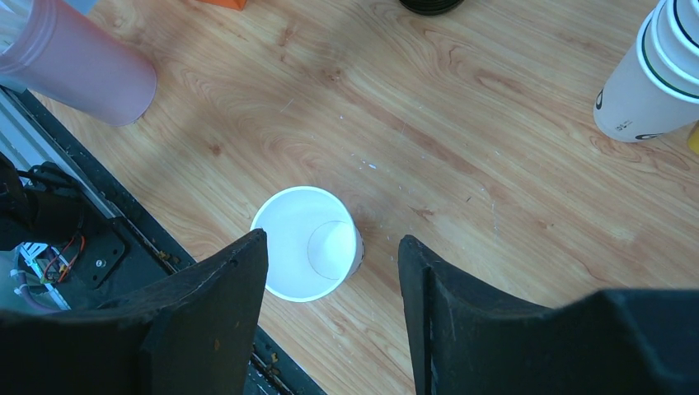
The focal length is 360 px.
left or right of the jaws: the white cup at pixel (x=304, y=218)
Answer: left
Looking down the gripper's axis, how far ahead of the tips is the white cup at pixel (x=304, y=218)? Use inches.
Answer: roughly 4.7 inches
